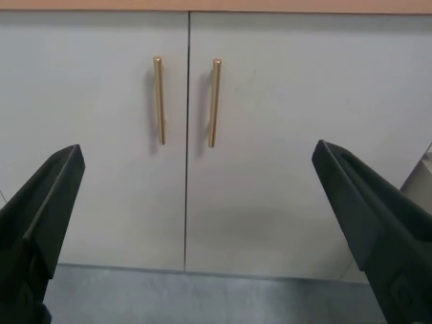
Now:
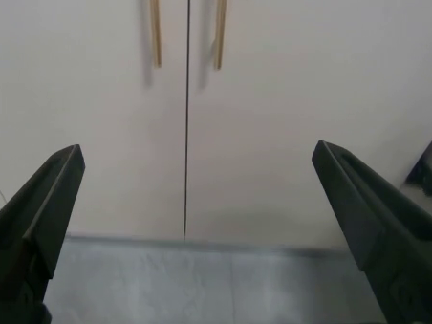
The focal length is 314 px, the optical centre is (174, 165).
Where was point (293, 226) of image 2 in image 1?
[281, 260]
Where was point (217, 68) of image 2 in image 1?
[211, 146]
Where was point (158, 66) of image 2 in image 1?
[162, 143]
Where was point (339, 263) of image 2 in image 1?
[325, 288]
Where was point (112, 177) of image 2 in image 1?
[121, 220]
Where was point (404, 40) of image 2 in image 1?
[367, 126]
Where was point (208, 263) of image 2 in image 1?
[206, 287]
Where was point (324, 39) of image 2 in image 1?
[301, 124]
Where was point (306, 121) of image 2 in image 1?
[288, 182]
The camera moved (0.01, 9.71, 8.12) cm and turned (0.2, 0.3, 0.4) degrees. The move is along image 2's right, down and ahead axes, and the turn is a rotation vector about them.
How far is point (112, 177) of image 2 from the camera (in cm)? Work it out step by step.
Match in image 1: (121, 220)
Lens distortion: small
With the camera's turn undone = (121, 220) rotated by (-0.2, -0.3, -0.4) degrees = (120, 222)
Shift in y = 222 − 177 = 45 px
Pixels from centre = 222 − 165 = 57 px
Depth = (focal length × move down − pixels from centre × move ahead) / shift = (314 × 9.71 − 57 × 8.12) / 45 = (3048.94 − 462.84) / 45 = 2586.1 / 45 = 57.5 cm
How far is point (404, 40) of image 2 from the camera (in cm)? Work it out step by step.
Match in image 1: (367, 126)
Lens distortion: small
With the camera's turn undone = (367, 126) rotated by (-0.2, -0.3, -0.4) degrees = (364, 126)
Shift in y = 126 − 40 = 86 px
Pixels from centre = 126 − 165 = -39 px
Depth = (focal length × move down − pixels from centre × move ahead) / shift = (314 × 9.71 − (-39) × 8.12) / 86 = (3048.94 − (-316.68)) / 86 = 3365.62 / 86 = 39.1 cm
